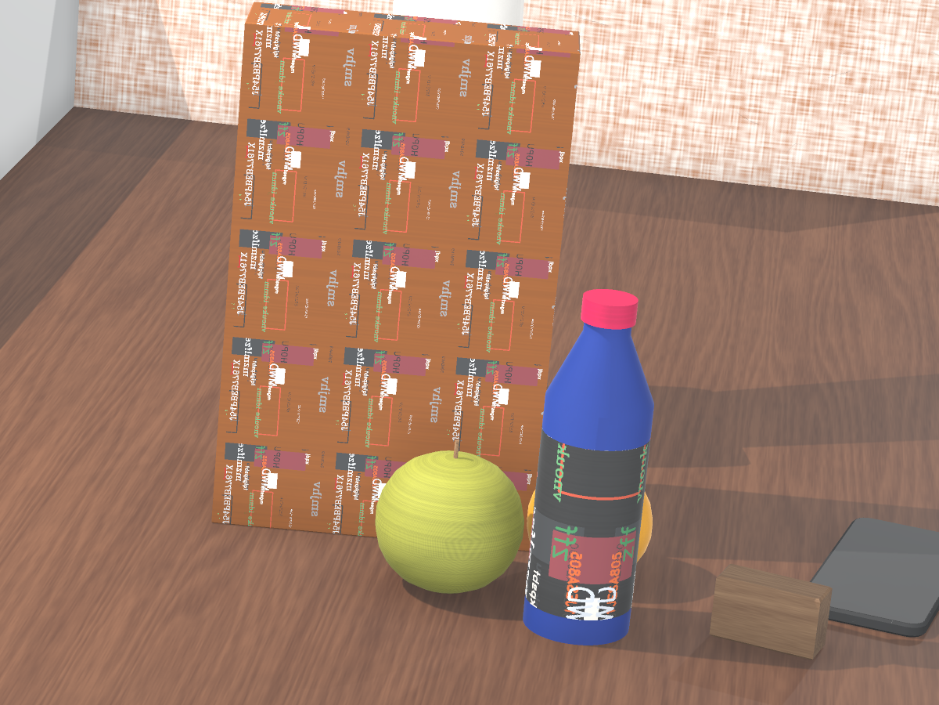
Q: Work out how far the box @ (388, 257) is from the camera's viewpoint. Use m. Just the number.
A: 1.81
Q: Quick check: how far is the box @ (388, 257) from the bottle @ (591, 482)? Use m. Just the number.
A: 0.19
Q: If I'm looking through this camera, how far away is the block @ (771, 611)? Use m. Just the number.
A: 1.75
Q: If I'm looking through this camera, how far away is the spot at (321, 515)? Use m. Just the number.
A: 1.86
Q: Work out how far the bottle @ (591, 482) is from the camera's viewpoint. Use m. Just the number.
A: 1.71
Q: Work out how far the spot at (342, 392) is from the camera's viewpoint. Use m. Just the number.
A: 1.84
Q: From this vantage point, how far off is the phone @ (883, 577)? Use m. Just the number.
A: 1.86
Q: What distance is there between the phone @ (883, 577) and the block @ (771, 611)? Use m. Just the number.
A: 0.13
